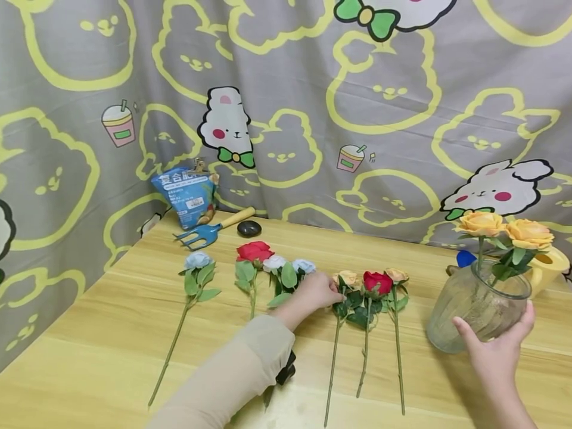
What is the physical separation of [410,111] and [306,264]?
1.263 ft

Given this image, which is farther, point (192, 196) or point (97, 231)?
point (192, 196)

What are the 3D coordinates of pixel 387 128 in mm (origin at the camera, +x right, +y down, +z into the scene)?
(198, -185, 523)

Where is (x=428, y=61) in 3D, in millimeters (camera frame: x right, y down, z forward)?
(237, -283, 440)

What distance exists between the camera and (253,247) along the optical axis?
580mm

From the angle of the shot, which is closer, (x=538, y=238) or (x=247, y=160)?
(x=538, y=238)

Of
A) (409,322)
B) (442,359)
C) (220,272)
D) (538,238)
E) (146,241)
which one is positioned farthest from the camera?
(146,241)

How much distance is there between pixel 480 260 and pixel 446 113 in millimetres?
304

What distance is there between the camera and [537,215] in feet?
1.759

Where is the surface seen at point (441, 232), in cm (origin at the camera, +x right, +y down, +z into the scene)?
(38.8, 5.0, 65.7)

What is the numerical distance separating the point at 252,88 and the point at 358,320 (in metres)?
0.516

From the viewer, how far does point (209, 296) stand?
1.793ft

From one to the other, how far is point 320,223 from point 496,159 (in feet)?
1.359

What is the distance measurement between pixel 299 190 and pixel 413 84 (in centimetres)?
33.7

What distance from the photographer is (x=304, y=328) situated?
0.486 metres

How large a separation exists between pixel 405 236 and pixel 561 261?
0.311 metres

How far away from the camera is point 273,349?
350 mm

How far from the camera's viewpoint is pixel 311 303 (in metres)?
0.435

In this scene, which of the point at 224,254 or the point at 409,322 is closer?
the point at 409,322

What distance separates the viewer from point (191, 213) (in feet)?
2.196

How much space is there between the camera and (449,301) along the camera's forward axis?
0.403 meters

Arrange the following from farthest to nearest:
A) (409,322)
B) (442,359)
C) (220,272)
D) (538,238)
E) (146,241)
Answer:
1. (146,241)
2. (220,272)
3. (409,322)
4. (442,359)
5. (538,238)

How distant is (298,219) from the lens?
73.4 cm
